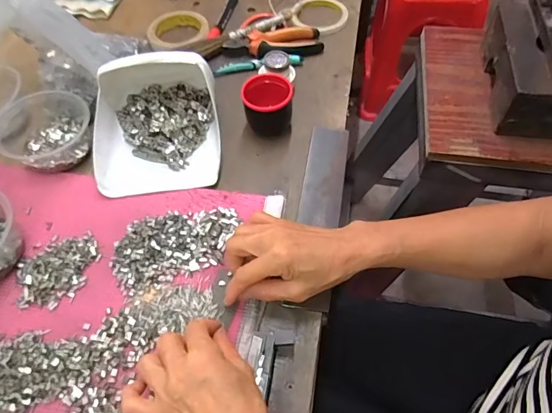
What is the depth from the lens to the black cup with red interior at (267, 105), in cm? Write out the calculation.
Edges: (267, 72), (267, 138)
Actual span across the view ≈ 8.8 cm
Apparent span = 138 − 72 = 66 px
Focal length ≈ 400 px
Depth = focal length × actual span / apparent span = 400 × 8.8 / 66 = 53.3 cm
